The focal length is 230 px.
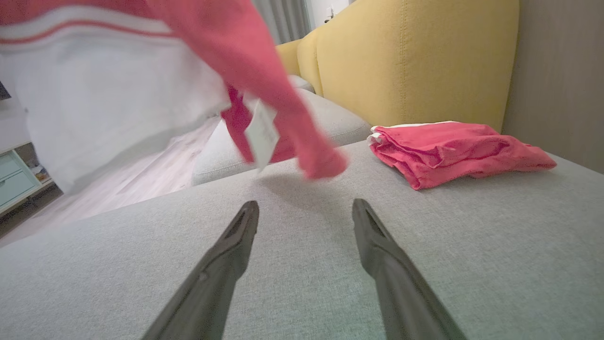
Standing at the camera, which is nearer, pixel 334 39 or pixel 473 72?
pixel 473 72

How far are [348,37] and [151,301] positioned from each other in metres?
0.865

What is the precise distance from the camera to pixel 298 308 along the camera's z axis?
17.9 centimetres

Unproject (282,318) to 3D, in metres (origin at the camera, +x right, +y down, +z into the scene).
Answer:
(-0.015, 0.099, 0.175)

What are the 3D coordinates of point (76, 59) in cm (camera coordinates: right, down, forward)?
(-15.0, -8.5, 14.5)

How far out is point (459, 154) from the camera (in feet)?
0.834

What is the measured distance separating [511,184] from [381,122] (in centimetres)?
44.3

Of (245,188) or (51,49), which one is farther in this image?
(245,188)

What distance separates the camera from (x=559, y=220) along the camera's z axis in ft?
0.645

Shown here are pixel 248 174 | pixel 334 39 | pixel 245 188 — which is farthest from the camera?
pixel 334 39

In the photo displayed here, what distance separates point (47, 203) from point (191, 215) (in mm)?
2409

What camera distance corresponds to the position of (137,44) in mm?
154

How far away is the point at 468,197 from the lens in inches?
9.49

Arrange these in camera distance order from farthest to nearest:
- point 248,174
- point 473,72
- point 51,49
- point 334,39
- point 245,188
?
point 334,39, point 473,72, point 248,174, point 245,188, point 51,49

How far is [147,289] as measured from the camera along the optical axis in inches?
8.83

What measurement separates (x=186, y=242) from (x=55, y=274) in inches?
7.37

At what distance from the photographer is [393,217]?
0.238 meters

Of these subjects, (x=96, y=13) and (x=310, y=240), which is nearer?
(x=96, y=13)

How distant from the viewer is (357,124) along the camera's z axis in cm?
65.9

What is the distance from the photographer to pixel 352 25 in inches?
28.21

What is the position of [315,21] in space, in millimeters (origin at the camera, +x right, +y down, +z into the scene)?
(143, -1878, 2567)

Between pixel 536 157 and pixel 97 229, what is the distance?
609 mm

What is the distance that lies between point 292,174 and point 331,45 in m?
0.903
